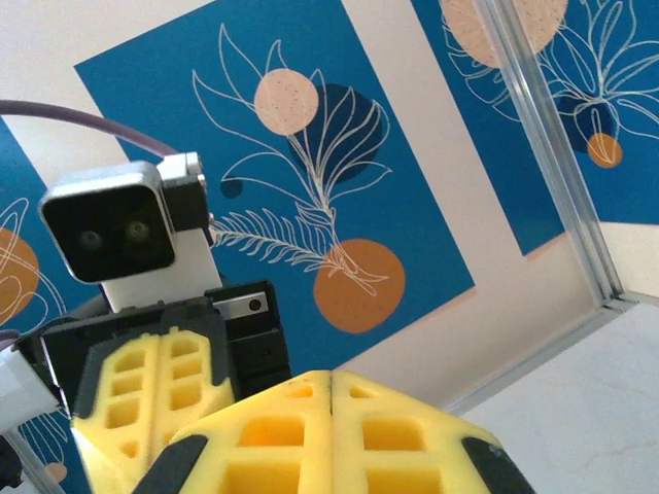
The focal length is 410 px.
Input: Camera-to-pixel (550, 368) range (m)?
Output: 0.635
Input: If you measured straight from pixel (550, 368) to pixel (230, 312) with a ruler, what would you get (m)?
Output: 0.616
Input: From this vantage point, how far off is pixel (437, 444) (m)?
Output: 0.062
Input: What depth does the camera see pixel (369, 472) at (m)?
Output: 0.057
Input: Work out which of pixel (230, 312) and pixel (196, 22) is closer to the camera.
Output: pixel (230, 312)
